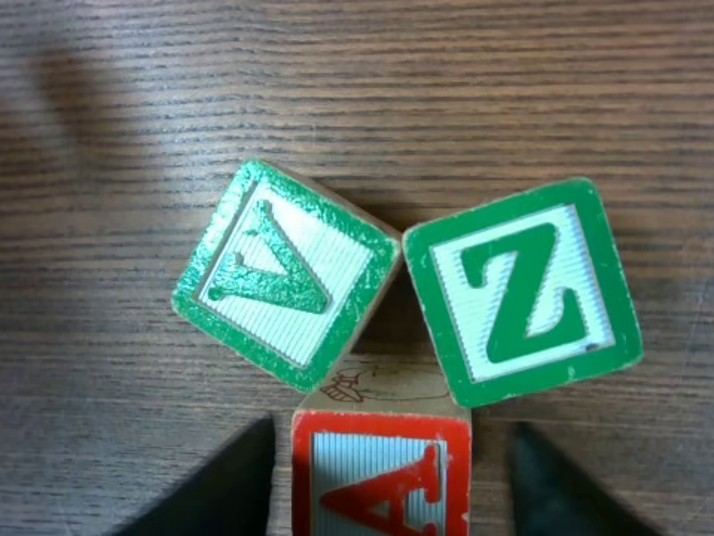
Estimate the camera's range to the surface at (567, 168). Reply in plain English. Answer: 3.9 inches or so.
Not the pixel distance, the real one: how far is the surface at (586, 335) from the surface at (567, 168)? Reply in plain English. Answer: It comes to 1.7 inches.
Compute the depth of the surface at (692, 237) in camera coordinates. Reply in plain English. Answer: Roughly 3.8 inches from the viewpoint.
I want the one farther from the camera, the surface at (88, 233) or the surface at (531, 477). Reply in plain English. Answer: That's the surface at (88, 233).
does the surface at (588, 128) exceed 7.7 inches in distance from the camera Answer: No.
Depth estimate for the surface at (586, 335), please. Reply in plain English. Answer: The depth is 2.8 inches.
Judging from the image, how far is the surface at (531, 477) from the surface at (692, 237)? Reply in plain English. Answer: I get 2.4 inches.
